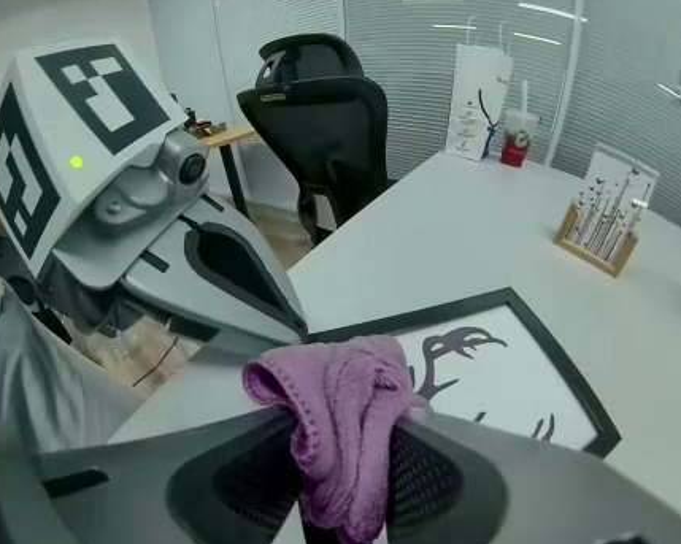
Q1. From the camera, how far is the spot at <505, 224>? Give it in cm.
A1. 30.6cm

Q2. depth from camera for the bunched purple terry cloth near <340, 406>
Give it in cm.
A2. 7.6cm

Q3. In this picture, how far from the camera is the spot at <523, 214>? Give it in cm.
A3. 33.0cm

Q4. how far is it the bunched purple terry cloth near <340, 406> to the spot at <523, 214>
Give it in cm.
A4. 41.3cm

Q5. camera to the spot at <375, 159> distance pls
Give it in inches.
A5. 25.1in

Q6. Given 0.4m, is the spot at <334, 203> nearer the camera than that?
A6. No

